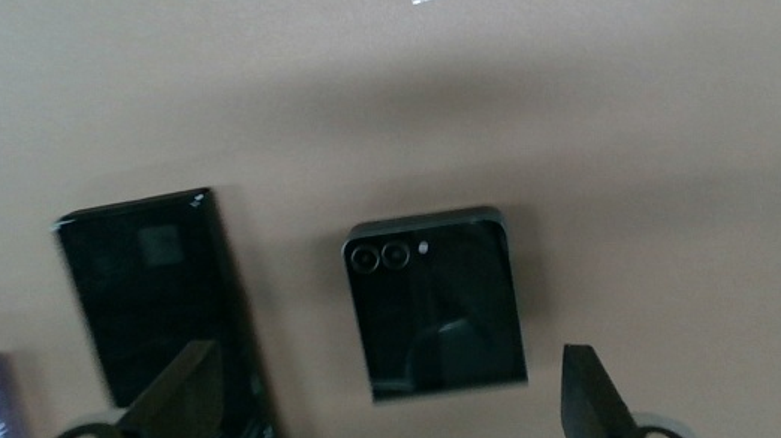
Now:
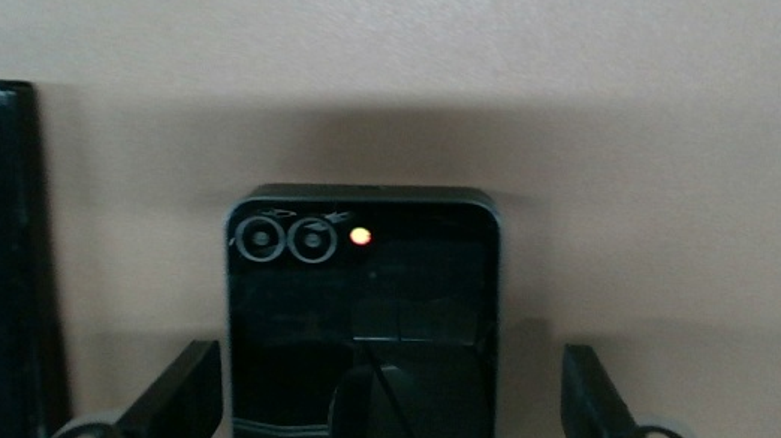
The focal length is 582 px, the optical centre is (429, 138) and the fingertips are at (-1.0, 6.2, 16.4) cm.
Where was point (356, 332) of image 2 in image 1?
[429, 306]
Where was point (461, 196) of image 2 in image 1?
[480, 212]
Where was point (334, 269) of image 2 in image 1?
[410, 272]
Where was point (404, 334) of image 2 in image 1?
[457, 304]
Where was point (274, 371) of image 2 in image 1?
[389, 329]
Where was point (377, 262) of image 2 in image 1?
[435, 263]
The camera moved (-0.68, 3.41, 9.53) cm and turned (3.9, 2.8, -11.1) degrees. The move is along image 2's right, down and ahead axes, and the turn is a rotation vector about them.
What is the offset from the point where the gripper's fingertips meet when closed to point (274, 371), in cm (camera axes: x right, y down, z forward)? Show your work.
In image 1: (389, 329)
Lens distortion: small
Corrected for the turn = (389, 329) rotated by (-3.9, -2.8, 11.1) degrees = (318, 361)
Shift in x = 318 − 274 = 44 px
Pixels from centre = 318 − 429 = -111 px
Depth = (focal length × move right − pixels from centre × move ahead) / shift = (582 × (-0.68) − (-111) × 9.53) / 44 = (-395.76 − (-1057.83)) / 44 = 662.07 / 44 = 15.0 cm
Right of the camera = (x − centre x) × depth / focal length = (274 − 429) × 15.0 / 582 = -4.0 cm
Down from the camera = (y − centre y) × depth / focal length = (371 − 138) × 15.0 / 582 = 6.0 cm
From the fingertips = (right, down, depth) − fingertips = (-4.0, 6.0, 15.0) − (-1.0, 6.2, 16.4) = (-3.0, -0.2, -1.4) cm
Between the fingers? maybe
